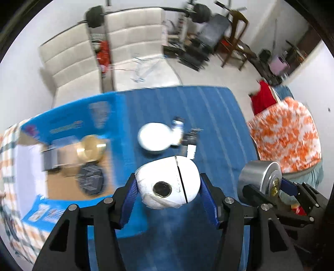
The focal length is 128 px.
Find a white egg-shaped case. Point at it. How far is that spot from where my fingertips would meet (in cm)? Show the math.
Where the fingertips would meet: at (167, 174), depth ~ 13.1 cm
White egg-shaped case: at (167, 184), depth ~ 10.0 cm
Ahead = object depth - fingertip depth = 10.0 - 13.1 = -3.1 cm
Right of the fingertips ~ 0.0 cm
Down from the fingertips ~ 0.0 cm
Straight-line distance = sqrt(ahead**2 + right**2 + down**2) = sqrt((-3.1)**2 + 0.0**2 + 0.0**2) = 3.1 cm
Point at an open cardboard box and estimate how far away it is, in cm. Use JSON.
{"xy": [62, 117], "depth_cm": 20.8}
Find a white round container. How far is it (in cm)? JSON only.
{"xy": [154, 136], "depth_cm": 27.8}
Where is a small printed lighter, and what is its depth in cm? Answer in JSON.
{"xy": [177, 129], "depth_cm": 32.3}
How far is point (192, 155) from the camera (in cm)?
31.3
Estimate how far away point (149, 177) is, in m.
0.100
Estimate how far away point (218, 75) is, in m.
1.454
